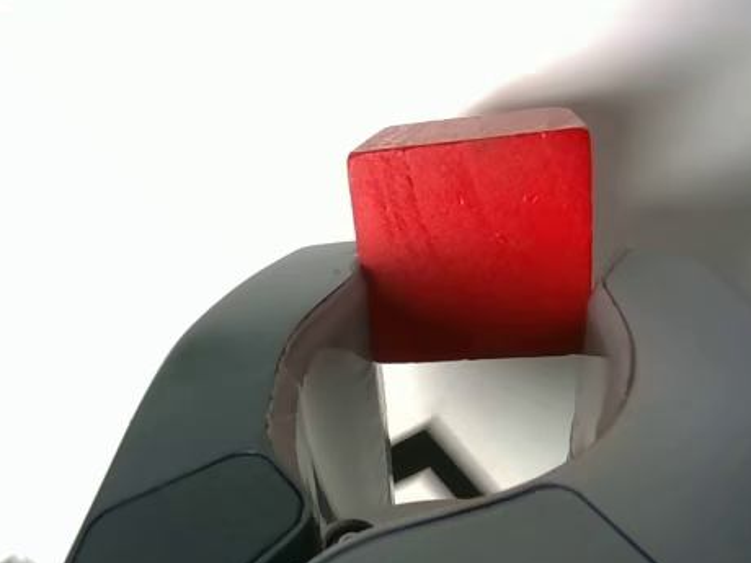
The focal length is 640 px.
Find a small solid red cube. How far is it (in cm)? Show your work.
Position in the image: (471, 206)
Endpoints: (357, 249), (591, 228)
Size in pixels = √((591 − 357)² + (249 − 228)²) = 235 px
True size ≈ 3.9 cm
Depth = focal length × true size ÷ size in pixels = 640 × 3.9 ÷ 235 = 10.6 cm
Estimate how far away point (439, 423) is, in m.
0.229
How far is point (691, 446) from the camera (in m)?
0.066
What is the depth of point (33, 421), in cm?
29.1
